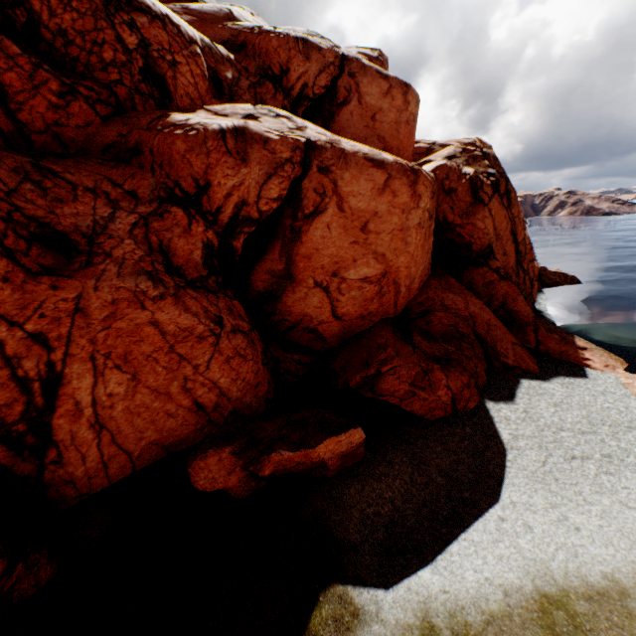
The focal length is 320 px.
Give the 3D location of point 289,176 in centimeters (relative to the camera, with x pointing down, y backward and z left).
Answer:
(-678, -1523, 136)

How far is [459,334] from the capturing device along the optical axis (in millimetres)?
17078

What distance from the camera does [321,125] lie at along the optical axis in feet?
87.2

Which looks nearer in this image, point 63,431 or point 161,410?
point 63,431

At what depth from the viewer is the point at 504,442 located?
1343 centimetres

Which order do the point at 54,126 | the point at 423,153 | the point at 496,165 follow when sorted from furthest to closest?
the point at 423,153 > the point at 496,165 > the point at 54,126

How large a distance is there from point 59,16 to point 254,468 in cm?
2055

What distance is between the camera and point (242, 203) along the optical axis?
14352 mm

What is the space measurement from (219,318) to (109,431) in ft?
18.2

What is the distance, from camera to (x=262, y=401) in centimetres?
1438

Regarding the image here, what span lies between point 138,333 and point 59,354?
91.9 inches

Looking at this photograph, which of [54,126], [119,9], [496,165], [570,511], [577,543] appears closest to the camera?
[577,543]

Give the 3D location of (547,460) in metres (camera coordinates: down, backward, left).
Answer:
(5.77, -12.86, -9.26)

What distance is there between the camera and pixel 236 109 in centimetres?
1706

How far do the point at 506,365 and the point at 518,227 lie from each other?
15746 millimetres

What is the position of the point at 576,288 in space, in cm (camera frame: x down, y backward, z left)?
(-345, -3744, -3048)

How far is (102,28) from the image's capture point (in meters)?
14.3

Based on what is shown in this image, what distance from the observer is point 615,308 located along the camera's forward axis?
3050 cm

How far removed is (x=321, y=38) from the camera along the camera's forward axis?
87.2ft

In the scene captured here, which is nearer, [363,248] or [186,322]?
[186,322]

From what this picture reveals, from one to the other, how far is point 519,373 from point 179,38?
86.2 ft

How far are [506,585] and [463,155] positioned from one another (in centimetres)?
2862

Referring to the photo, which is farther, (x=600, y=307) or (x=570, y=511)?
(x=600, y=307)
